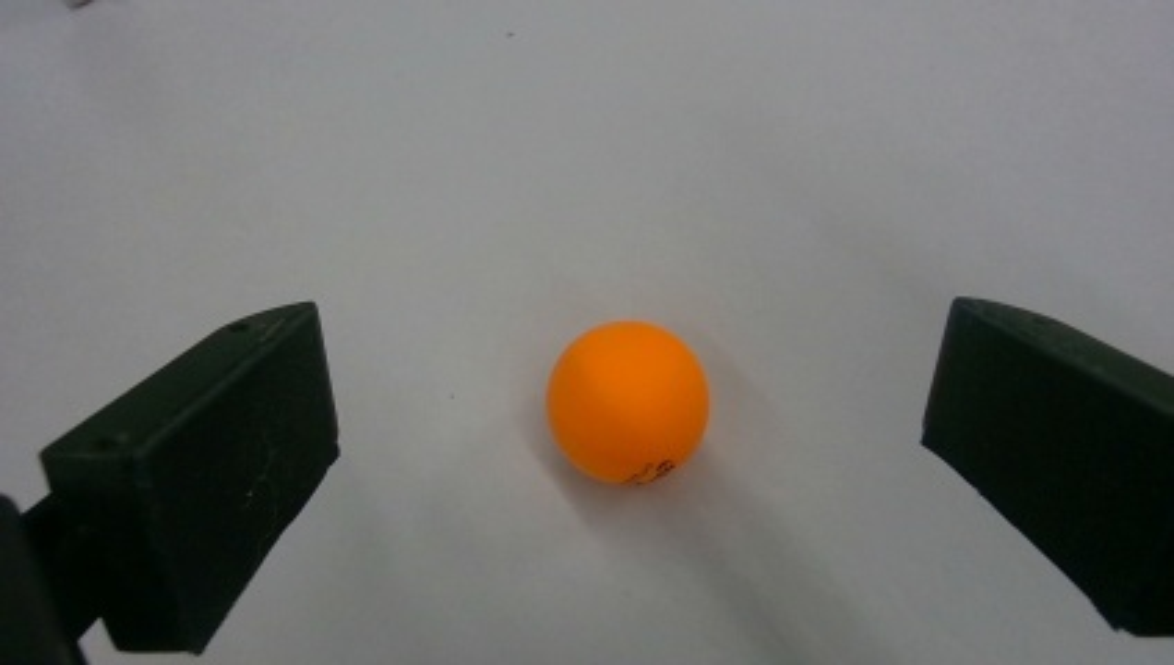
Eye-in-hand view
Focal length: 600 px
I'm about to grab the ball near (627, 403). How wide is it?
Approx. 38 mm
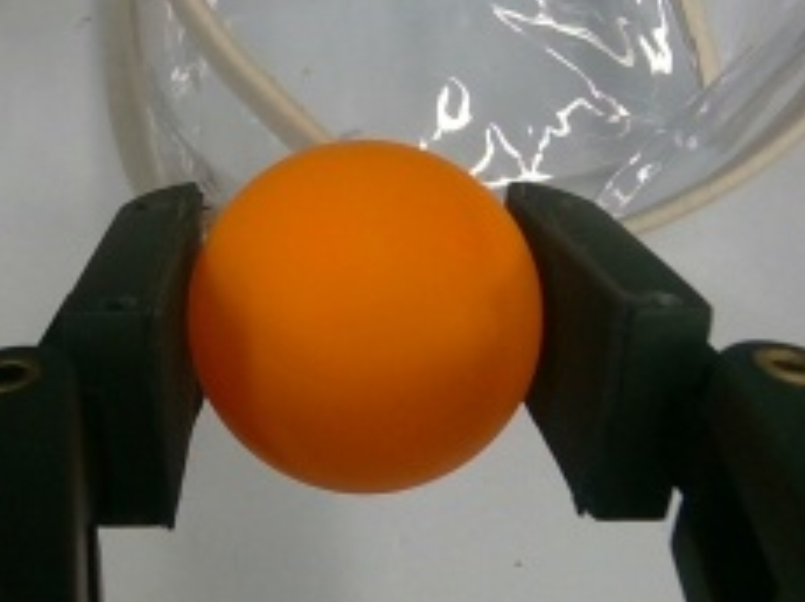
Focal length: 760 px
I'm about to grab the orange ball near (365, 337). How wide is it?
Approx. 43 mm
